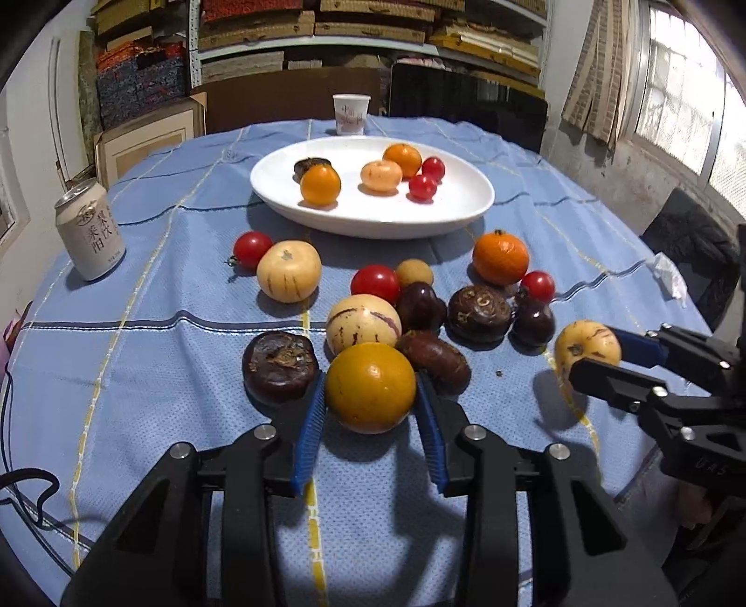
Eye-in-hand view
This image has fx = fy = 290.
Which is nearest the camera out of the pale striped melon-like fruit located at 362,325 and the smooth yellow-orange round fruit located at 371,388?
the smooth yellow-orange round fruit
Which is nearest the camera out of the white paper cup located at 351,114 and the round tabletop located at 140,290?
the round tabletop
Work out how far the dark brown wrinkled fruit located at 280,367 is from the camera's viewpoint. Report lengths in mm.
131 millimetres
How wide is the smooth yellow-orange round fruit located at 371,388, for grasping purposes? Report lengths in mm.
35 millimetres
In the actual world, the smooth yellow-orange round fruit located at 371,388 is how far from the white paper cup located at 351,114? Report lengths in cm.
52.5 centimetres
